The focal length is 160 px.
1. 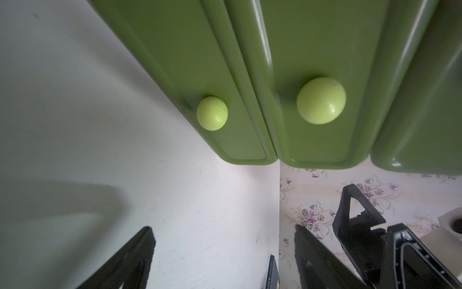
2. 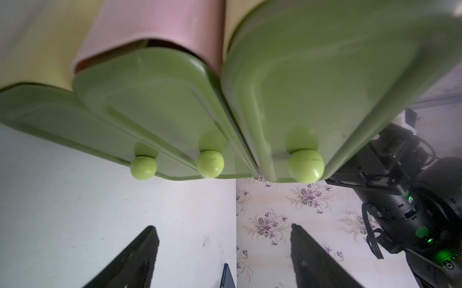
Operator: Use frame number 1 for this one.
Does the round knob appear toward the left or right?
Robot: Right.
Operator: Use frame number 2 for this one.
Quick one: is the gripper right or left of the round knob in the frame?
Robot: Right.
